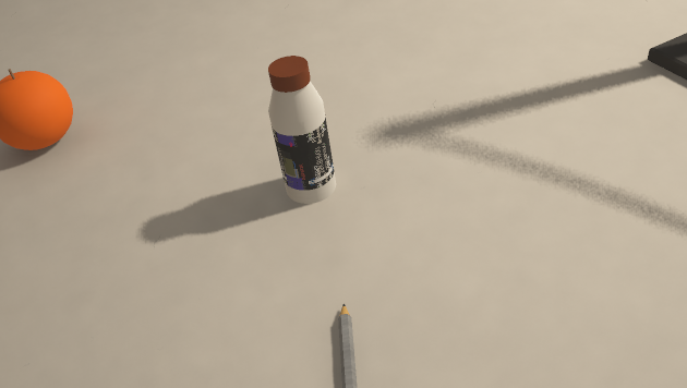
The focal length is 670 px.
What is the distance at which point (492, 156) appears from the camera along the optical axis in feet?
1.879

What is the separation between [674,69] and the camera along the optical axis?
0.626m

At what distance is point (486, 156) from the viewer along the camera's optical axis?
57.4 centimetres

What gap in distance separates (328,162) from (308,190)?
0.028 metres

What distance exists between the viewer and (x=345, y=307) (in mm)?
460

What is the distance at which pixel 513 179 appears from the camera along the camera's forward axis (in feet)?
1.799

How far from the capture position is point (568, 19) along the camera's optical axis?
28.66 inches

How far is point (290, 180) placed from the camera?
54.3 cm

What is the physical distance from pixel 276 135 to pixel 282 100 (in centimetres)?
3.4

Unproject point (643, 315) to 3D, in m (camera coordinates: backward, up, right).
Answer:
(-0.438, -0.078, 0.192)

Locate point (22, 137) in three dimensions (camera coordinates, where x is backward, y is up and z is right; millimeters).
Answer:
(-622, 54, -307)

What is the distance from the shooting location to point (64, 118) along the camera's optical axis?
25.25 inches

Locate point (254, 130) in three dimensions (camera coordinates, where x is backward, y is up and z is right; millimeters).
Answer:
(-643, 62, -86)

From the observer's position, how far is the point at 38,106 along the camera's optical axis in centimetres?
61.7
